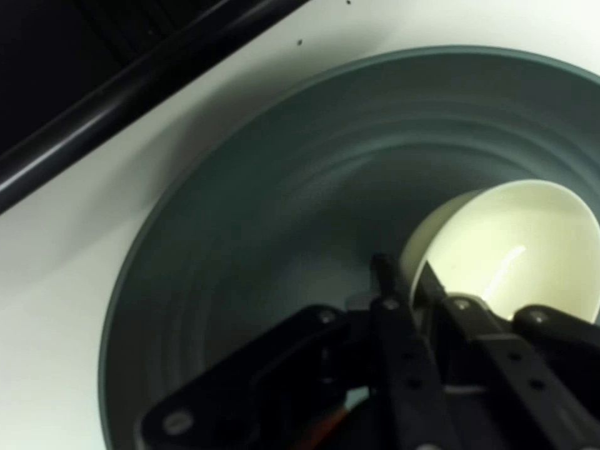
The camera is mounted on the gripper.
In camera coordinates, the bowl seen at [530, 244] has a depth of 7 in.
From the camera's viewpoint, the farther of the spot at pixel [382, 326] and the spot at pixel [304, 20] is the spot at pixel [304, 20].
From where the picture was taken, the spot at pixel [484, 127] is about 7 in away.
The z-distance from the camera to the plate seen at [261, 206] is 7 in.
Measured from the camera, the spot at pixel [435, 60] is 6 in away.
